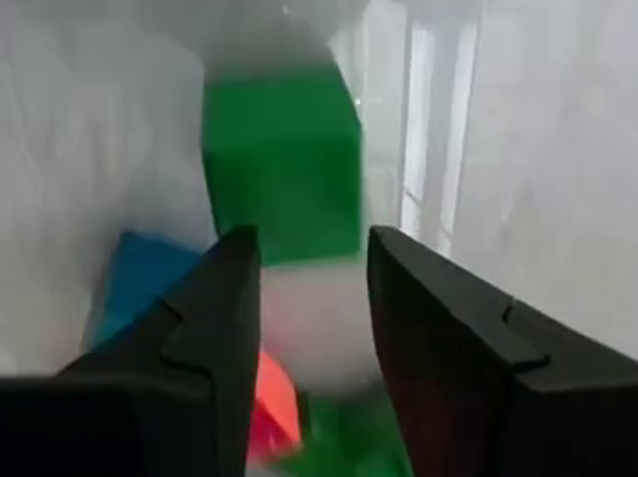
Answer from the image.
If the green block seen at x=280, y=125 and the blue block seen at x=154, y=262 traded places, would the green block seen at x=280, y=125 end up to the right or left of the blue block seen at x=154, y=262?
Left.
A horizontal scan of the image sees the green block seen at x=280, y=125 before the blue block seen at x=154, y=262. At which edge, left or right, does the scan finish?
Left.
Scanning this photo from top to bottom, which do you reach first, the green block seen at x=280, y=125 or the blue block seen at x=154, y=262?
The green block.
If rows were numbered upward starting from the bottom edge, which of the green block seen at x=280, y=125 or the blue block seen at x=154, y=262 would be in a higher-numbered row?
The green block.
